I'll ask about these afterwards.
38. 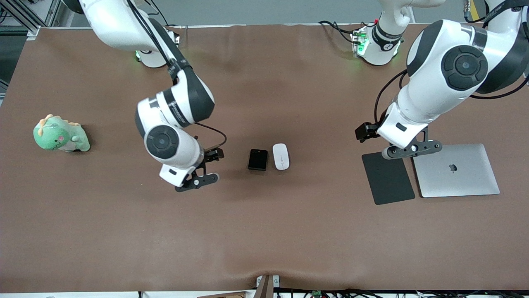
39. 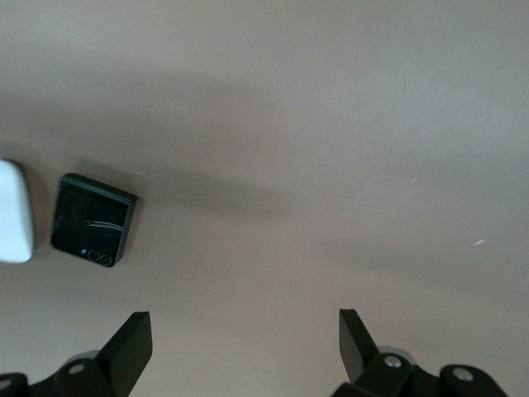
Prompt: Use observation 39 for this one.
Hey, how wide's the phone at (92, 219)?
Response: 73 millimetres

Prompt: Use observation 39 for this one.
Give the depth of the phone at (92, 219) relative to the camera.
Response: 316 millimetres

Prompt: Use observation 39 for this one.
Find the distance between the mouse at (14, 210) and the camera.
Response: 317 millimetres

